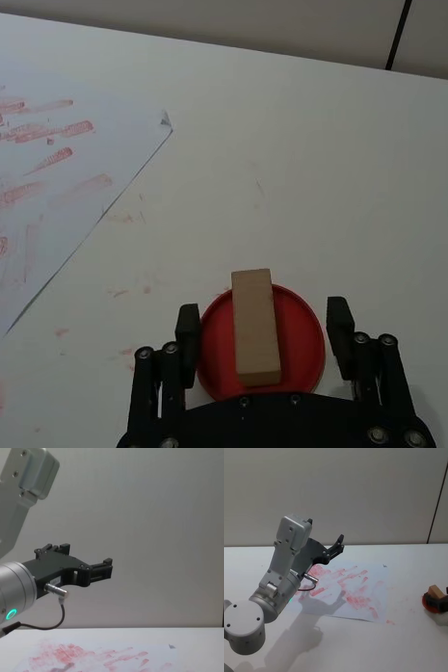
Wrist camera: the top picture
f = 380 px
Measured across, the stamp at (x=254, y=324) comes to 19 mm.
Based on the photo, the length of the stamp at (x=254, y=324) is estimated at 53 mm.
